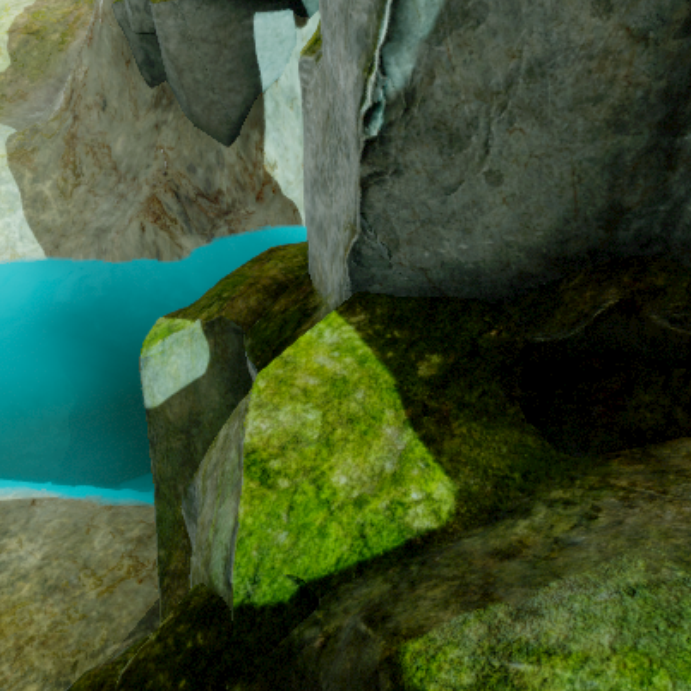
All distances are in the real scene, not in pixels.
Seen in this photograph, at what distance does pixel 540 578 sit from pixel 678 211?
289cm

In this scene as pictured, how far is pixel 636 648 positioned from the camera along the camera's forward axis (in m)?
1.88

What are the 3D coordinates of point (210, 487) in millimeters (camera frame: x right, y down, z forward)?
(-1148, 1219, 4621)

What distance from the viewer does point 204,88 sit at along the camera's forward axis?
69.8 feet

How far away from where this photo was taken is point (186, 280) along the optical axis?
2217 centimetres

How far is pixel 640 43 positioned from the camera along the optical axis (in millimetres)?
3386

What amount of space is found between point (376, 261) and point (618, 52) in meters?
2.40

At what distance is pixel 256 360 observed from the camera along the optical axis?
6832mm

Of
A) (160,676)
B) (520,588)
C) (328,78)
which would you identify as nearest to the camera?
(520,588)

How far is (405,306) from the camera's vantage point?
5.21 metres

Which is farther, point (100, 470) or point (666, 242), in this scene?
point (100, 470)

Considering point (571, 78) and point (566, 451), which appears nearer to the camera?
point (571, 78)

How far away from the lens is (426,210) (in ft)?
15.1

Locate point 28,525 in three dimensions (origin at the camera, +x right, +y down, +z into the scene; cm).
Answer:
(-706, 404, 1211)

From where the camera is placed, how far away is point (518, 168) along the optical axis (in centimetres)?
412

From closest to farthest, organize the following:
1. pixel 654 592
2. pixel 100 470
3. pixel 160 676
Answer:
pixel 654 592 → pixel 160 676 → pixel 100 470

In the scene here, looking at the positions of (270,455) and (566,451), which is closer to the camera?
(566,451)

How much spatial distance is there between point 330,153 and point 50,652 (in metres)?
10.1

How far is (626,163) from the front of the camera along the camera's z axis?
3.88 m

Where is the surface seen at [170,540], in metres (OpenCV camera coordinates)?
(-2.93, 3.30, 9.11)

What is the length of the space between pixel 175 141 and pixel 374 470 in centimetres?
2202

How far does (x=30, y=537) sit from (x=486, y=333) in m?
11.6

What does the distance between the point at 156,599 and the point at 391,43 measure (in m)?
10.5
